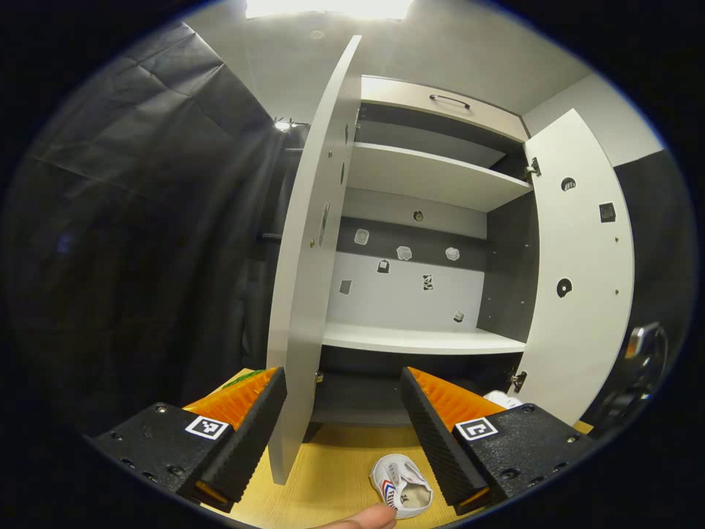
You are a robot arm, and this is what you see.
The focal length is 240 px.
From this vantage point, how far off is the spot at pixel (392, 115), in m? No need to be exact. That's 0.49 meters.
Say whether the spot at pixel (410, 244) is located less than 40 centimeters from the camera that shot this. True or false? false
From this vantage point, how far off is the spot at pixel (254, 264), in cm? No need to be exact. The depth is 102 centimeters.
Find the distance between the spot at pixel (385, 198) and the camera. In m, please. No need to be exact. The depth is 0.72 meters.
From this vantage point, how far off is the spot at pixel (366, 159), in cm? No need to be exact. Close to 52 centimeters.
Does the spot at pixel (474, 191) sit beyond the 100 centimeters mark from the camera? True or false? false
